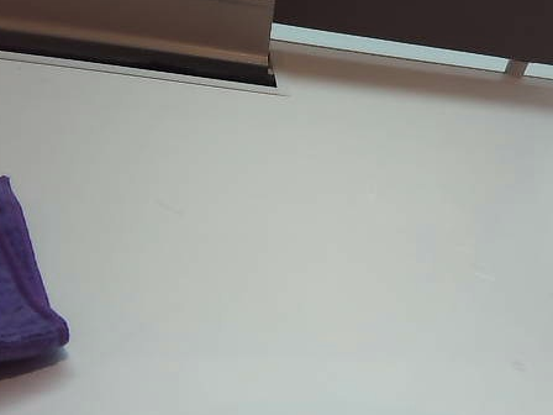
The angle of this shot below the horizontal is 33 degrees.
